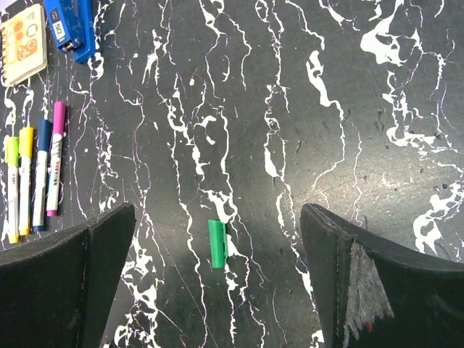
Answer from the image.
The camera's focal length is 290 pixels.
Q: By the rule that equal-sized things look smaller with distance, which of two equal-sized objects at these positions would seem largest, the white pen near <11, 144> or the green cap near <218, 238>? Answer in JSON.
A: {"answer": "the green cap"}
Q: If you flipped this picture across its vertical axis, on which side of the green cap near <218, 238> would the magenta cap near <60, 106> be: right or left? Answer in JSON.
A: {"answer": "right"}
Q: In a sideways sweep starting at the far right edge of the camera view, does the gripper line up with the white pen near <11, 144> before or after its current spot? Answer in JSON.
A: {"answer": "after"}
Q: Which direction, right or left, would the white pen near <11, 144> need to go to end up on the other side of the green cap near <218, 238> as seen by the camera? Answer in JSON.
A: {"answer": "right"}
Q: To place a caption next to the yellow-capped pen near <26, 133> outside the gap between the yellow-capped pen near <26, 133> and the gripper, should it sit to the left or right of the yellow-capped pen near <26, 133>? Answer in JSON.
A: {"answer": "left"}
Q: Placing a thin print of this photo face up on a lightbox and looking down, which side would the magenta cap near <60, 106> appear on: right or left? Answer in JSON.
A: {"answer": "left"}
